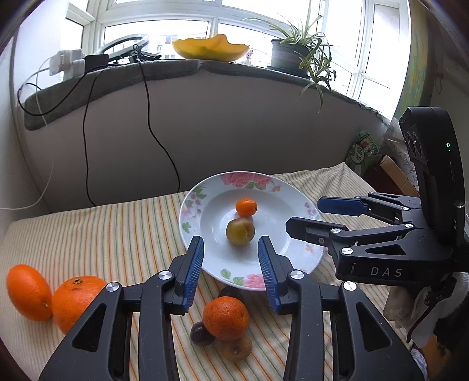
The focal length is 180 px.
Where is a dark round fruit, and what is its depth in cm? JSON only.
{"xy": [202, 334], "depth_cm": 11.3}
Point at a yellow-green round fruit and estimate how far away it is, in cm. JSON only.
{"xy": [240, 231], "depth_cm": 18.8}
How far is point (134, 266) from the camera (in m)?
0.167
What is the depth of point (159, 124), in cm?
34.1
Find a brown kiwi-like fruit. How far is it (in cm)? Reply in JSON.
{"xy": [235, 349], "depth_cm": 10.6}
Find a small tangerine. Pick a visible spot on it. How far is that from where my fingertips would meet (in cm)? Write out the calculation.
Where the fingertips would meet: at (231, 241), depth ~ 13.1 cm
Small tangerine: at (246, 207), depth ~ 23.0 cm
Ahead = object depth - fingertip depth = 23.0 - 13.1 = 9.9 cm
Right of the fingertips ~ 2.0 cm
Down from the fingertips ~ -1.9 cm
Straight-line distance = sqrt(ahead**2 + right**2 + down**2) = sqrt(9.9**2 + 2.0**2 + (-1.9)**2) = 10.3 cm
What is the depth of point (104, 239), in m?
0.180
